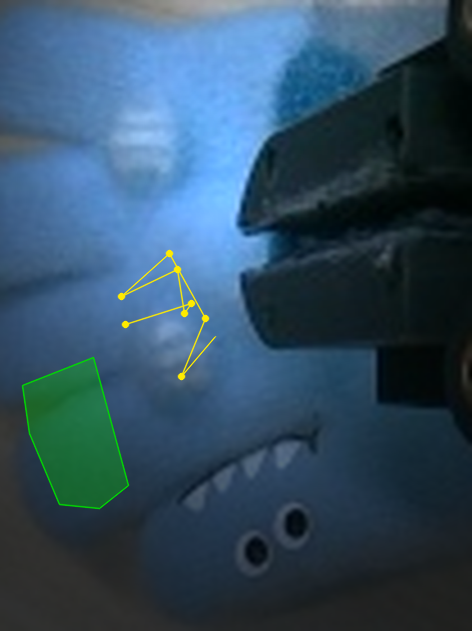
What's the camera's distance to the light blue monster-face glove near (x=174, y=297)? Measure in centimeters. Around 14.3 centimetres.
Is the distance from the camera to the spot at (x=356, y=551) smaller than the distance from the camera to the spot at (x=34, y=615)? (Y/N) Y.
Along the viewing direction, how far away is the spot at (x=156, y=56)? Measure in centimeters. Around 15.5 centimetres.
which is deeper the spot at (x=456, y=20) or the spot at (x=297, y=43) The spot at (x=297, y=43).
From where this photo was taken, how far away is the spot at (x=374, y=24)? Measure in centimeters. Around 15.7 centimetres.
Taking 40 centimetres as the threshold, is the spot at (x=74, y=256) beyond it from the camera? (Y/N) N.
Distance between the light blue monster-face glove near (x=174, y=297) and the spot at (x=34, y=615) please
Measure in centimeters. Around 6.3 centimetres.
